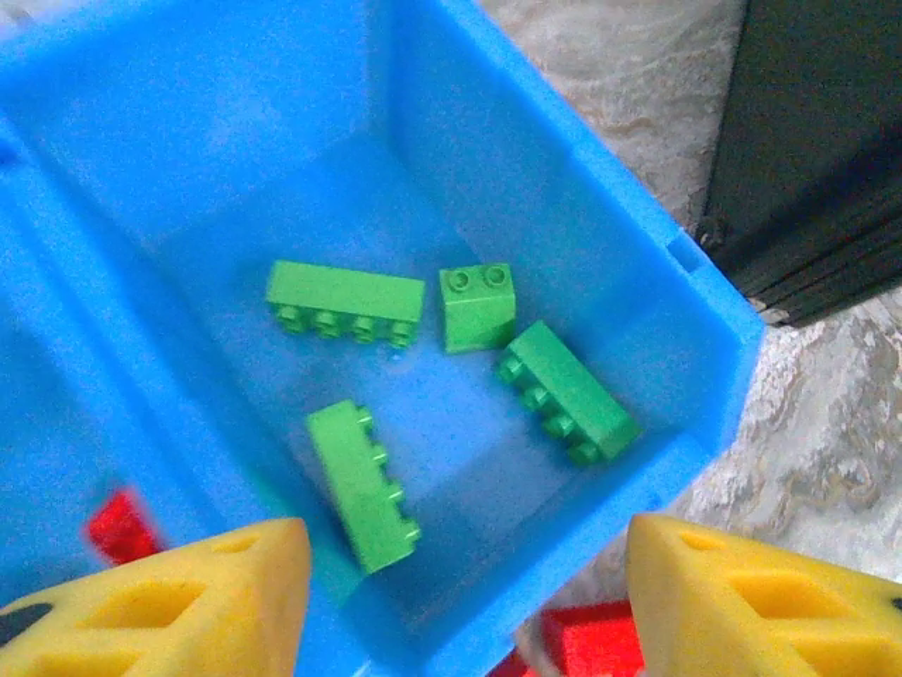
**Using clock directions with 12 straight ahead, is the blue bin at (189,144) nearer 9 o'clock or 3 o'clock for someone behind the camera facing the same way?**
9 o'clock

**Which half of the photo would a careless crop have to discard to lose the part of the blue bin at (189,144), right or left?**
left

